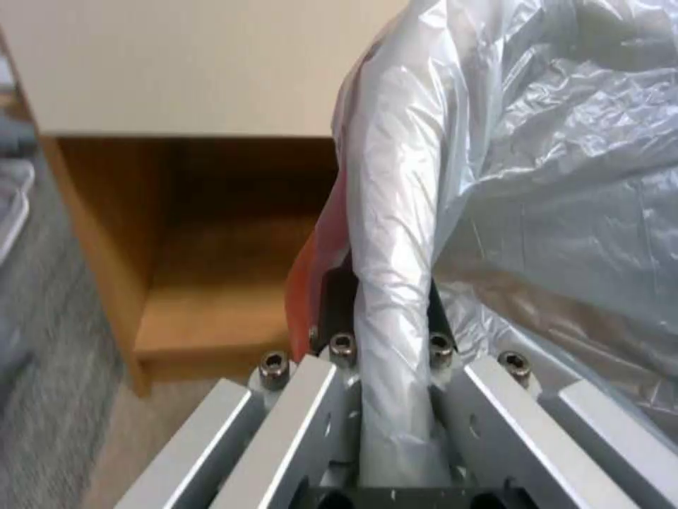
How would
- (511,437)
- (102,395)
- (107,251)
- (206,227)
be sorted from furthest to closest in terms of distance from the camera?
(206,227) > (102,395) > (107,251) > (511,437)

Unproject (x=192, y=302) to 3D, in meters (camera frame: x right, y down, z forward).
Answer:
(-0.190, 0.046, 0.442)

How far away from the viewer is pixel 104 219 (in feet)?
1.125

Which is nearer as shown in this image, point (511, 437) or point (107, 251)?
point (511, 437)

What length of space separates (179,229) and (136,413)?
0.656 feet

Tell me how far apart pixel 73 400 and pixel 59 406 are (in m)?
0.013

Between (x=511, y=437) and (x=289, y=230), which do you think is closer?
(x=511, y=437)

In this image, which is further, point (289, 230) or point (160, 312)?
point (289, 230)

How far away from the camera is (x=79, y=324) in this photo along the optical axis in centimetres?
47.2

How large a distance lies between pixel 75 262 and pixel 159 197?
0.187 metres

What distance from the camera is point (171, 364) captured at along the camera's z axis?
17.02 inches

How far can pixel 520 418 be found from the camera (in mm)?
73

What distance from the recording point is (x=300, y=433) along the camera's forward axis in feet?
0.244

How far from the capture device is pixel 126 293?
1.258 ft

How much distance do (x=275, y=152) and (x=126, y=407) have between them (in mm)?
367

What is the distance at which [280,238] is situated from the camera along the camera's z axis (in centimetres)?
53.1

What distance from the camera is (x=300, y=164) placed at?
62.7 cm

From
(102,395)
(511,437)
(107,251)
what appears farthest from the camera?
(102,395)

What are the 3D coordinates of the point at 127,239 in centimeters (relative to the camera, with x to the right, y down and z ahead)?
(-24.3, -1.4, 39.0)

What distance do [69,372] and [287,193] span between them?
0.357 meters

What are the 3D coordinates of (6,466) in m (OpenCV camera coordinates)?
(-0.359, 0.169, 0.367)

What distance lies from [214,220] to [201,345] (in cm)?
17.8

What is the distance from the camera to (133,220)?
1.330 feet
